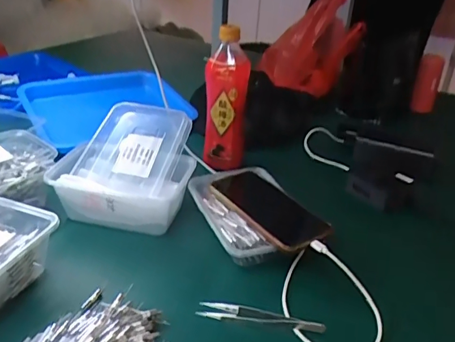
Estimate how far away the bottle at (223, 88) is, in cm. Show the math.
Edge pixels: (229, 24), (225, 170)
Real size across the view ≈ 22.1 cm
Size in the image = √((229 − 225)² + (170 − 24)²) = 146 px
Focal length ≈ 450 px
Distance from the camera = focal length × real size ÷ size in the image = 450 × 22.1 ÷ 146 = 68.1 cm
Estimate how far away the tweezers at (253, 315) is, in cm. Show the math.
Edge pixels: (196, 311), (326, 329)
Real size across the view ≈ 13.1 cm
Size in the image = √((326 − 196)² + (329 − 311)²) = 131 px
Distance from the camera = focal length × real size ÷ size in the image = 450 × 13.1 ÷ 131 = 45.0 cm
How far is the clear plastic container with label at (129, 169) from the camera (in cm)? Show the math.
Edge pixels: (45, 173), (192, 173)
Real size across the view ≈ 20.4 cm
Size in the image = 192 − 45 = 147 px
Distance from the camera = focal length × real size ÷ size in the image = 450 × 20.4 ÷ 147 = 62.4 cm
